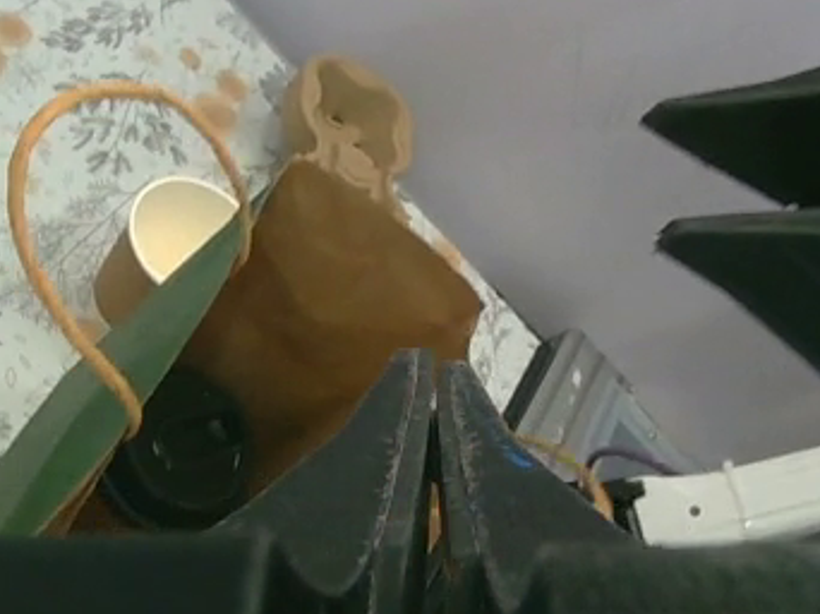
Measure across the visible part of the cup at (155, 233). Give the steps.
Actual span ~ 9.7 cm
Opposite edges: (94, 289), (210, 184)
Span in pixels = sqrt((210 - 94)**2 + (289 - 184)**2) = 156 px
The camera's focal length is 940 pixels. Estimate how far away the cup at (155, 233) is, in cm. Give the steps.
Depth = focal length * actual span / span in pixels = 940 * 9.7 / 156 = 58.4 cm
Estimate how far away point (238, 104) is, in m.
0.776
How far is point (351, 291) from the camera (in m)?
0.435
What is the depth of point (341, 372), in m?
0.476
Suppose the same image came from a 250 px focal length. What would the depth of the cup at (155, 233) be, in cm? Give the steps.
Depth = focal length * actual span / span in pixels = 250 * 9.7 / 156 = 15.5 cm
